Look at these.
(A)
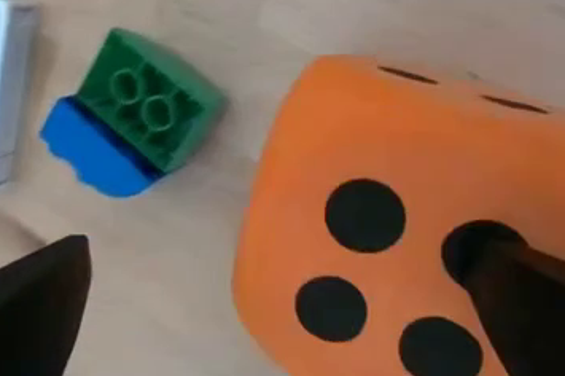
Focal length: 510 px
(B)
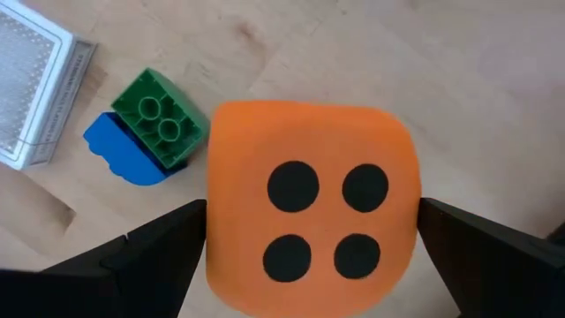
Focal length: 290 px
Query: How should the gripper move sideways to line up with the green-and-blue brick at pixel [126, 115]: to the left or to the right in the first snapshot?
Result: left
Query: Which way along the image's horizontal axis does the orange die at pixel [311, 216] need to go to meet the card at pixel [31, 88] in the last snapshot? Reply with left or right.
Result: left
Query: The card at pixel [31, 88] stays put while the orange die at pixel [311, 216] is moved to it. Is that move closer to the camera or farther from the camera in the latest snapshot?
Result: farther
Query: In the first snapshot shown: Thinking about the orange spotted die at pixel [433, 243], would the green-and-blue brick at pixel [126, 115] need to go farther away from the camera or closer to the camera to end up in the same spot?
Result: closer
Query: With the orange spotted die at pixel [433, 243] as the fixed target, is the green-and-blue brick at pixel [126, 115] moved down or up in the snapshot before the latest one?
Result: down
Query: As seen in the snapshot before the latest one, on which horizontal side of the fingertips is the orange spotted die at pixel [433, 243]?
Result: right
